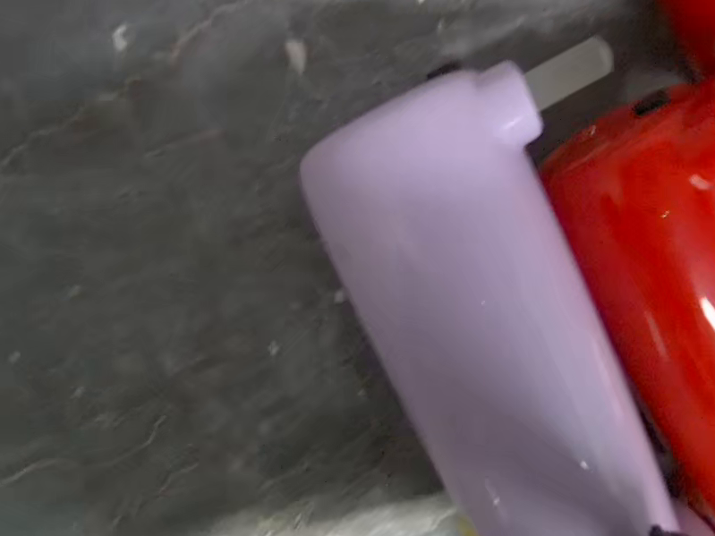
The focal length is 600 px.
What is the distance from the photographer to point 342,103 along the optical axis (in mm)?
114

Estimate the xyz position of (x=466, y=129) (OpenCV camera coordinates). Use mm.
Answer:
(17, -20, 87)

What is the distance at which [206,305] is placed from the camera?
117 millimetres

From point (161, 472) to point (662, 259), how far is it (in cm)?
9.8

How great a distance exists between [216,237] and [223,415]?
3.2 centimetres

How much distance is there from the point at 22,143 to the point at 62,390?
4.1 centimetres

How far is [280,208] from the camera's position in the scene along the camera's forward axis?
115mm

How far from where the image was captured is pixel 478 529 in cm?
10.0

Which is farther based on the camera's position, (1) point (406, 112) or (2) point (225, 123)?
(2) point (225, 123)

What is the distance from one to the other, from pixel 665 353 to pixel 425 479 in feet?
0.183

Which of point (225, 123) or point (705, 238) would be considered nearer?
point (705, 238)

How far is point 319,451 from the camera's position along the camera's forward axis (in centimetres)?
12.4

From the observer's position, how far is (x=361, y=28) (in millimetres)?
112

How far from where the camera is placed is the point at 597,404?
0.093 m

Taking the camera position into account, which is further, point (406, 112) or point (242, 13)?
point (242, 13)

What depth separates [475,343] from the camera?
0.092 metres

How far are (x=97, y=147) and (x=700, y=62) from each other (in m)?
0.112

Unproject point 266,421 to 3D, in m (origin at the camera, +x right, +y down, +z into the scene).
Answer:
(-0.017, 0.028, 0.122)

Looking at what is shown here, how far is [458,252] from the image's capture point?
0.090 meters

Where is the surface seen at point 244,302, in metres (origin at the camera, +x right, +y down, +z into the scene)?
(-0.021, 0.006, 0.117)

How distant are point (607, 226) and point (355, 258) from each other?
42mm
